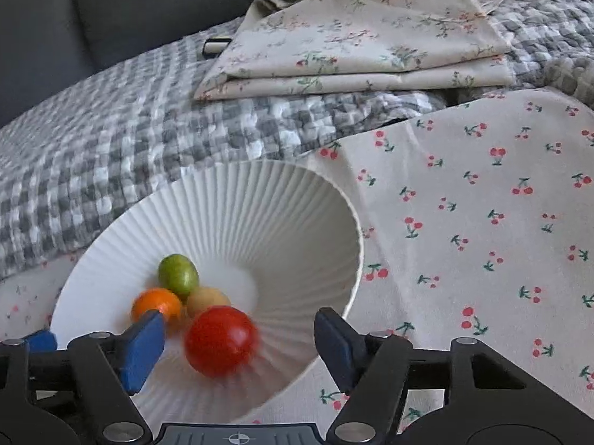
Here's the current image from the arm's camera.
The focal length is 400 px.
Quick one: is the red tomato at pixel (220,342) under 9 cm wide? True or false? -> true
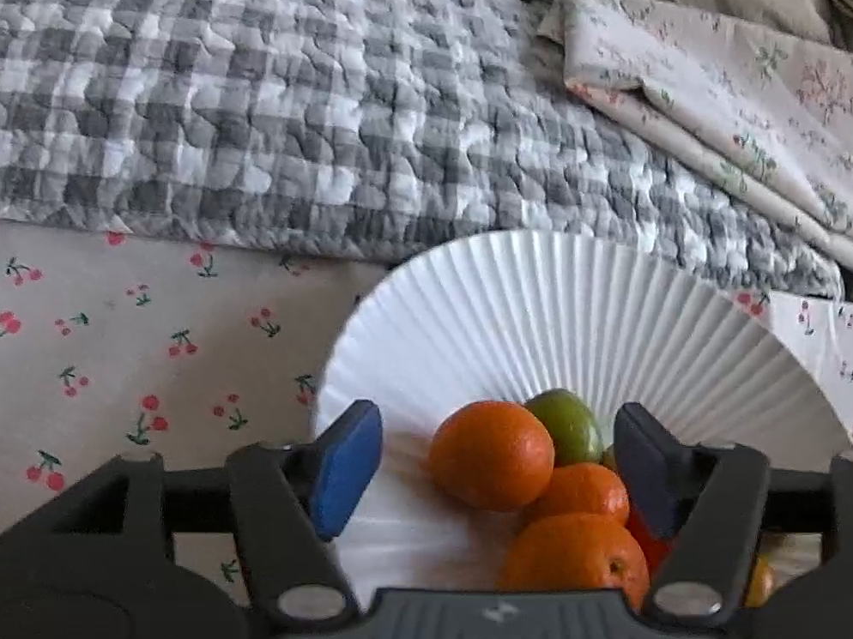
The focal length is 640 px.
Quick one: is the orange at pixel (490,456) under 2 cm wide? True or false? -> false
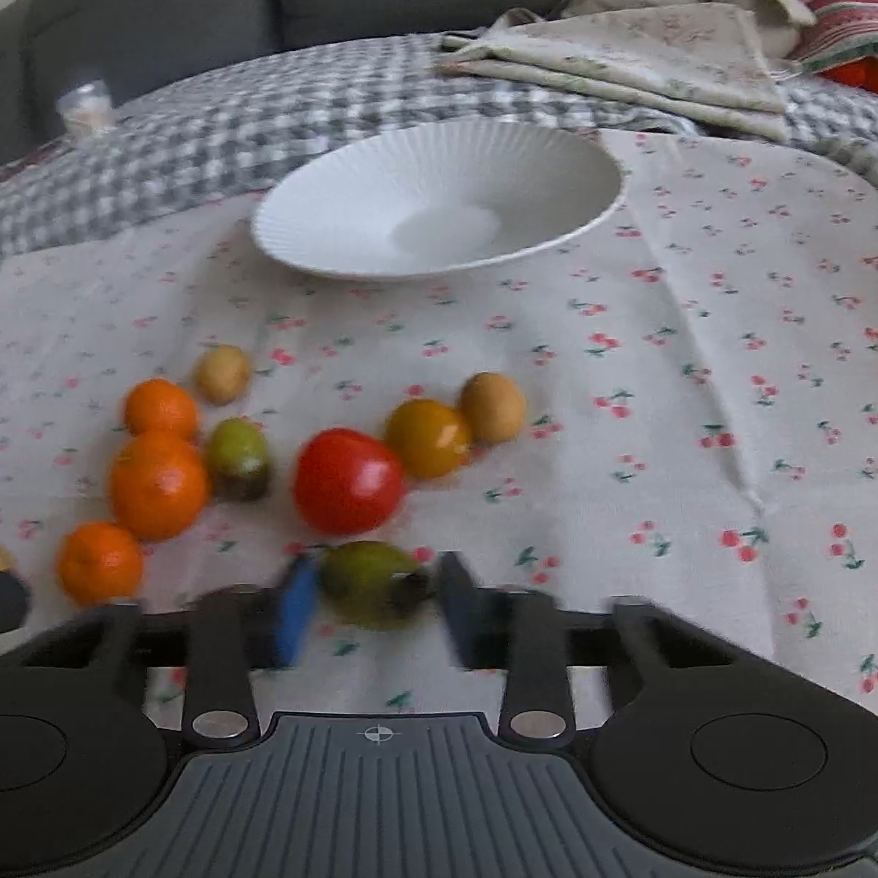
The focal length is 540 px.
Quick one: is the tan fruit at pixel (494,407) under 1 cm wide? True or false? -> false
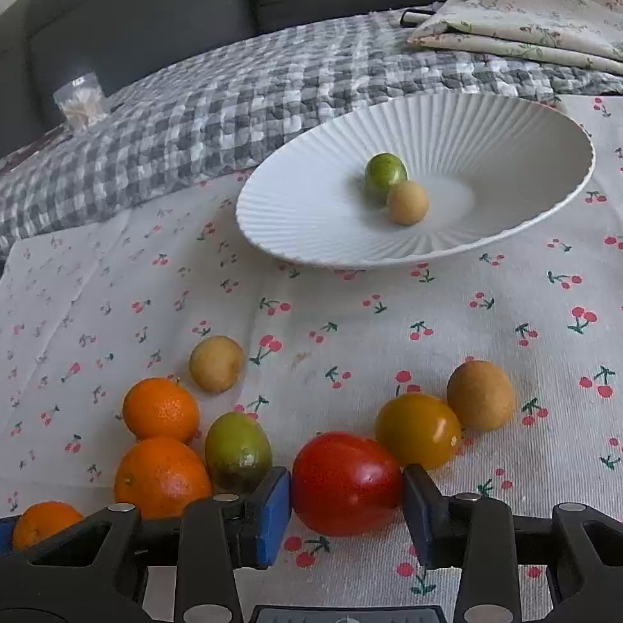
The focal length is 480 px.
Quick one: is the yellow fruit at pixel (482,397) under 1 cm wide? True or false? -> false
